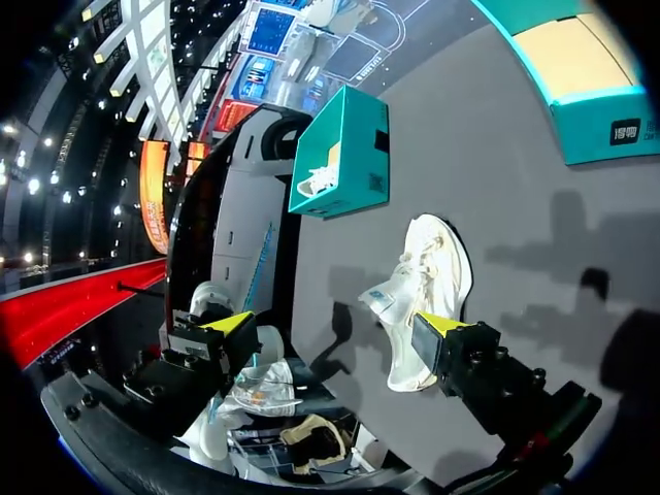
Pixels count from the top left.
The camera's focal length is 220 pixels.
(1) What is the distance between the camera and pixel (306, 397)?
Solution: Around 97.7 centimetres.
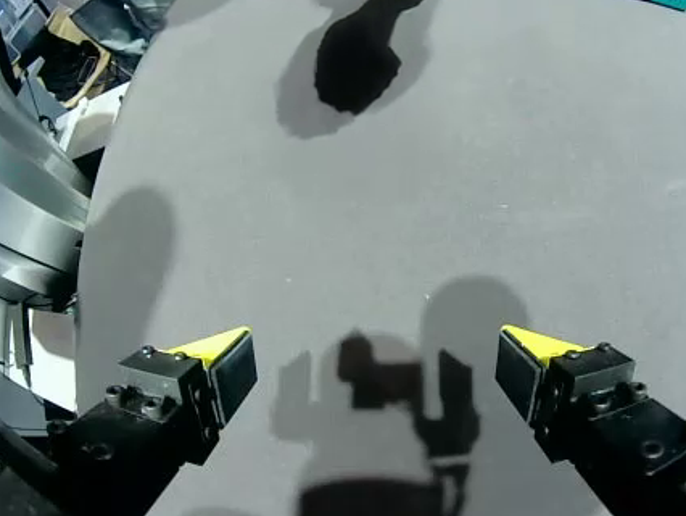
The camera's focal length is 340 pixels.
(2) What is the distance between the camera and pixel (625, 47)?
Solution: Around 23.9 centimetres.
